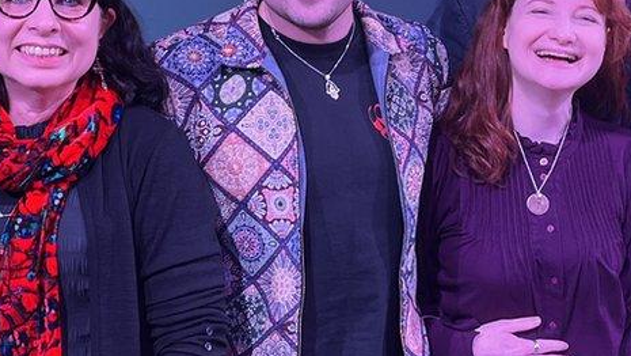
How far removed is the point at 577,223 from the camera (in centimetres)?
230

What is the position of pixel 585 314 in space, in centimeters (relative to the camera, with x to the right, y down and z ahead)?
(51, 26, 229)

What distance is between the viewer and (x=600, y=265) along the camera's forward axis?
2282 millimetres

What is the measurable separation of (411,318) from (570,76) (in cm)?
56

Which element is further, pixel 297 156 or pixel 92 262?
pixel 297 156

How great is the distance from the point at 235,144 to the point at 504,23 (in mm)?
652

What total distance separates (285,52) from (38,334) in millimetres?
775

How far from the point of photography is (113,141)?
1912 mm

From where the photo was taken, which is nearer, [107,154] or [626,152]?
[107,154]

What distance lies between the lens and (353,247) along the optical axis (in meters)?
2.23

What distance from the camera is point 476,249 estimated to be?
231 centimetres

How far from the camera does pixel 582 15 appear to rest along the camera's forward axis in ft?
7.64

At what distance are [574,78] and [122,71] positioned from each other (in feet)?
2.91

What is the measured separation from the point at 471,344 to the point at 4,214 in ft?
3.09

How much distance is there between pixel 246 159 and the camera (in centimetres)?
217

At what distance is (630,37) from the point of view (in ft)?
8.03

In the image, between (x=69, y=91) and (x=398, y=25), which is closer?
(x=69, y=91)

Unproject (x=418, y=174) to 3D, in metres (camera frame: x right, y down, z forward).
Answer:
(0.20, -0.01, 2.30)

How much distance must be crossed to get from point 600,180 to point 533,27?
0.33m

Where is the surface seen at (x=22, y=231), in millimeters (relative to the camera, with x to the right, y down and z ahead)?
(-469, 87, 1843)

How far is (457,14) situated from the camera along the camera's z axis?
3.11m
